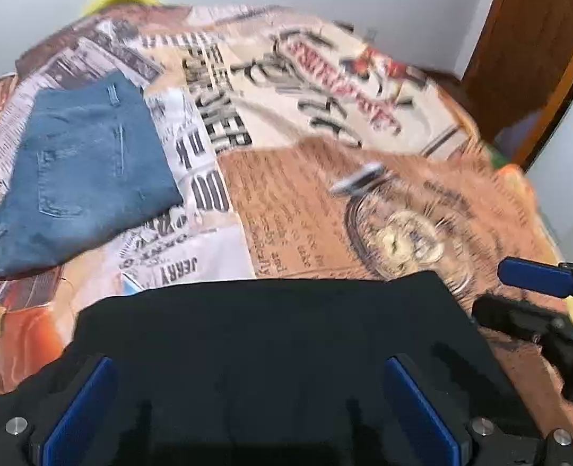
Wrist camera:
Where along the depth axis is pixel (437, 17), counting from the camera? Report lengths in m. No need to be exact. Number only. 1.58
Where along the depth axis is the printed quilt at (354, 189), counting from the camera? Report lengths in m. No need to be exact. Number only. 0.33
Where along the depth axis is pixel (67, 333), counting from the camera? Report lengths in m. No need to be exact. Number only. 0.21
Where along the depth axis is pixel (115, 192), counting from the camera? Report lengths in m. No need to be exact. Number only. 0.29
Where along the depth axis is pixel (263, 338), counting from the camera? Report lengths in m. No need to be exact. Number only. 0.18
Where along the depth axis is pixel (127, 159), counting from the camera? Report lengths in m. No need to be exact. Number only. 0.32
